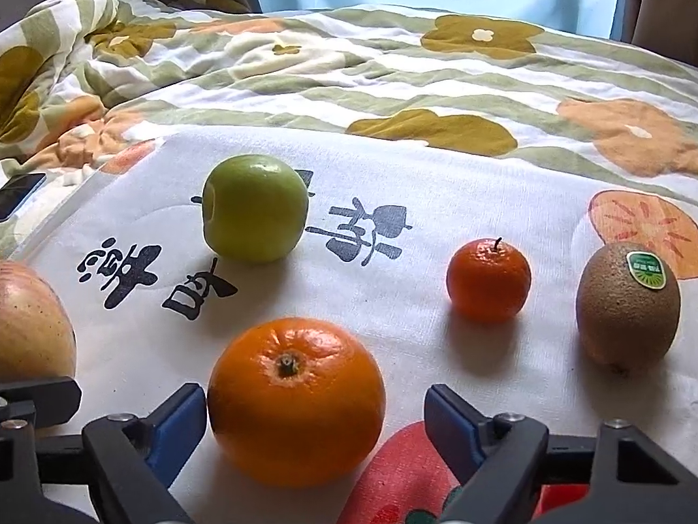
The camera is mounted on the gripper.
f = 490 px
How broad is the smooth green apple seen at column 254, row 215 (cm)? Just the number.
5.1
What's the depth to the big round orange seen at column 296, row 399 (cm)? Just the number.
13.9
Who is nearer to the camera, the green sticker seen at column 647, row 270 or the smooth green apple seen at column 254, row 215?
green sticker
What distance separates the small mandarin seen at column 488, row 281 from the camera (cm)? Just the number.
18.9
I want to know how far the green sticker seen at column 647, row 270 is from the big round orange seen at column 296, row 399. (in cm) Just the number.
14.8
